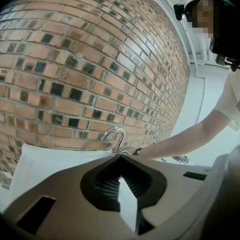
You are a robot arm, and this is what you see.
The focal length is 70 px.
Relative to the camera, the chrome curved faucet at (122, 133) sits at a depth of 14.7 in.
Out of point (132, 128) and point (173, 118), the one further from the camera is point (173, 118).
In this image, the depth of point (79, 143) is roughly 13.6 in.
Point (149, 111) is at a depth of 21.9 in.
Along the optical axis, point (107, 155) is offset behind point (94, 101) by 5.4 in.
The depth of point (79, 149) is 14.0 in.
